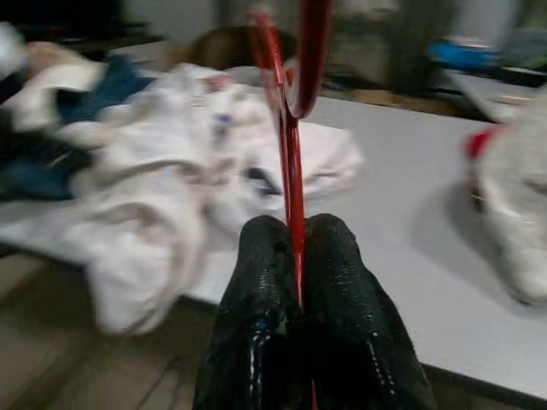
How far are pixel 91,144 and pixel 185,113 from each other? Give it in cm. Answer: My estimate is 10.7 cm.
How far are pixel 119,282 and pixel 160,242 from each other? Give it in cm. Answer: My estimate is 4.6 cm.
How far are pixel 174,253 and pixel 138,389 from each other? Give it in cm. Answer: My estimate is 75.4 cm.
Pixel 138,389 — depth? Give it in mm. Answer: Roughly 865 mm from the viewpoint.
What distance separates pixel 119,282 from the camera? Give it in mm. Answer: Approximately 268 mm.
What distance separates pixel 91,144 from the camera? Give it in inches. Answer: About 14.5 in.
